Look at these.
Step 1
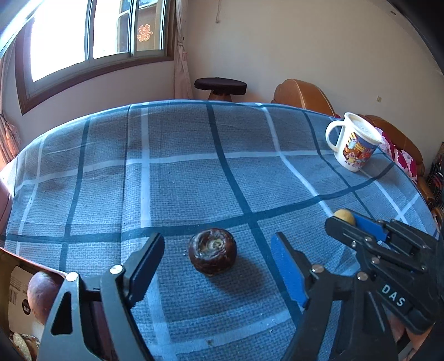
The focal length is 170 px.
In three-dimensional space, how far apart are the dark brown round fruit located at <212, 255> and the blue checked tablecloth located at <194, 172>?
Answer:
121 millimetres
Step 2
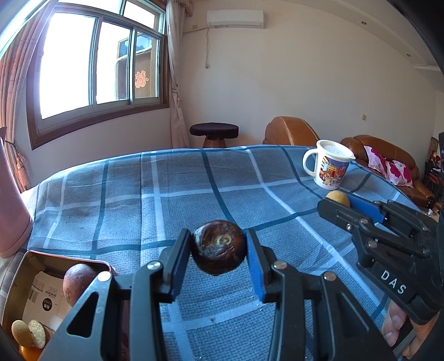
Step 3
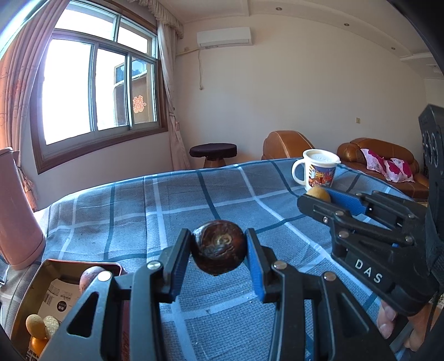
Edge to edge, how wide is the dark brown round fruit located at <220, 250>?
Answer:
38 millimetres
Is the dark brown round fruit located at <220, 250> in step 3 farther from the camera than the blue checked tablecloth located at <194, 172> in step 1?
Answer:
no
